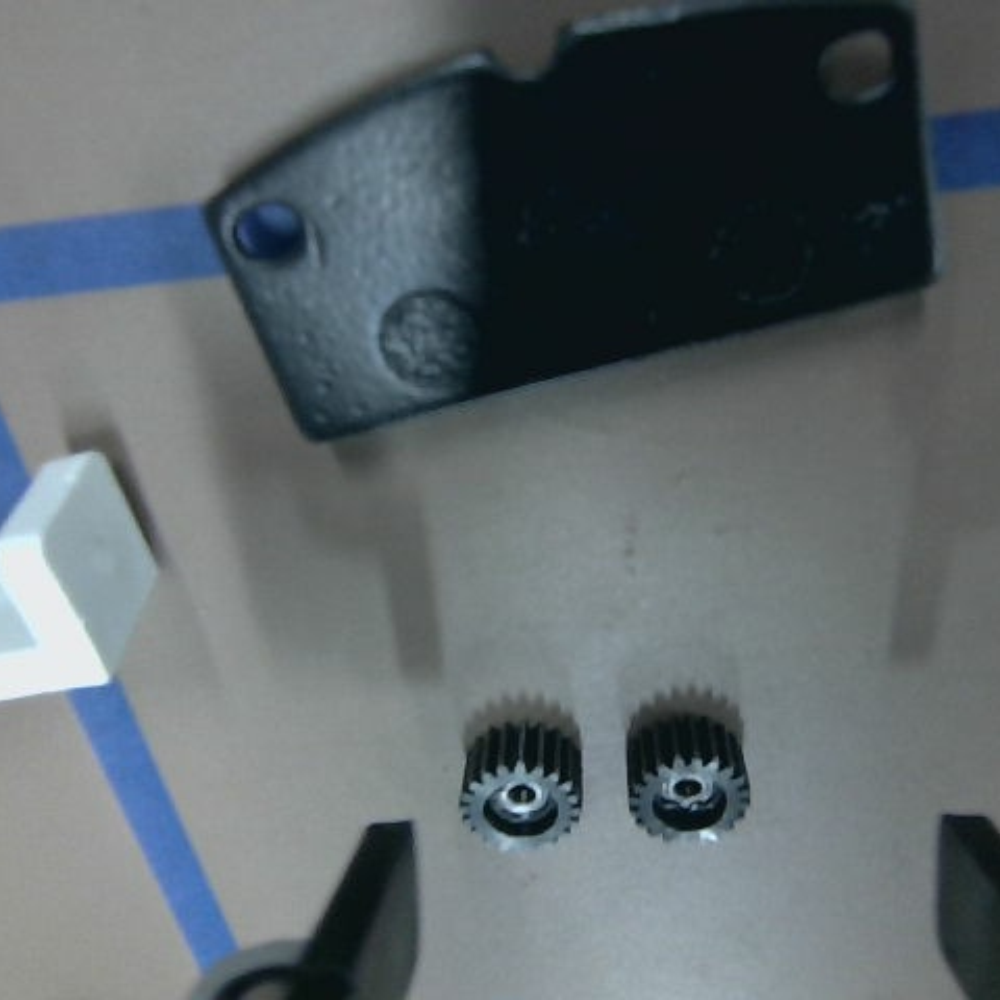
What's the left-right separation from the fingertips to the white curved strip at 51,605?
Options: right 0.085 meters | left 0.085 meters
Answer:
left 0.085 meters
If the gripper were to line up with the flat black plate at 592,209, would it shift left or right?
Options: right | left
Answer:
left
